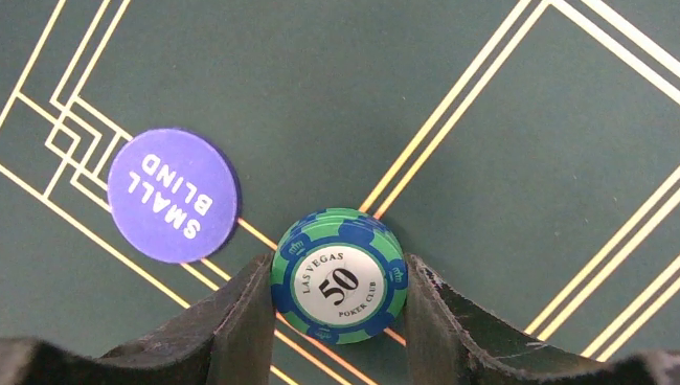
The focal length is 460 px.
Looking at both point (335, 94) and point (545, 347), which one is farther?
point (335, 94)

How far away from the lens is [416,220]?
153 millimetres

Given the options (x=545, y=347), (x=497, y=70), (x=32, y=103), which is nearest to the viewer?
(x=545, y=347)

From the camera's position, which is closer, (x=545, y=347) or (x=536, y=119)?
(x=545, y=347)

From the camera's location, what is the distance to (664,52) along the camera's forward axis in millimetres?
136

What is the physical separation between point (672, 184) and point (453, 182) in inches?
2.69

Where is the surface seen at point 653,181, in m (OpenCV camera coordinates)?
(0.099, -0.003, 0.142)

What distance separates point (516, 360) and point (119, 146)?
0.15m

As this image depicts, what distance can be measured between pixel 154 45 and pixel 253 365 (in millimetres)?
111

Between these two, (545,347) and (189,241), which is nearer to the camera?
(545,347)

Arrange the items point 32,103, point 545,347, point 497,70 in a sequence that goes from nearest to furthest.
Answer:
point 545,347, point 497,70, point 32,103

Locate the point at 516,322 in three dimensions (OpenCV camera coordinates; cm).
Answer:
(6.1, 4.5, 15.5)

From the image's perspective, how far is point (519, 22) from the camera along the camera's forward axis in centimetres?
13.9

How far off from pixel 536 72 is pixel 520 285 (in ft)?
0.23

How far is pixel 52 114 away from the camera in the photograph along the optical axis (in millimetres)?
163

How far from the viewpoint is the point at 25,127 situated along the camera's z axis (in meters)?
0.17

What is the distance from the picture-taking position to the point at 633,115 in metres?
0.14

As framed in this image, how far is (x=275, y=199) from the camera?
0.16m

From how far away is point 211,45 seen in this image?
15.2 centimetres

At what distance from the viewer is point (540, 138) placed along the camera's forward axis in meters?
0.14

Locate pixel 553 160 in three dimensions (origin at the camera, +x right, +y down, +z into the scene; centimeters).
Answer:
(6.8, -1.0, 14.5)

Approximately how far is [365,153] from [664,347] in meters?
0.12

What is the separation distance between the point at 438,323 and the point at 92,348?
0.15 m
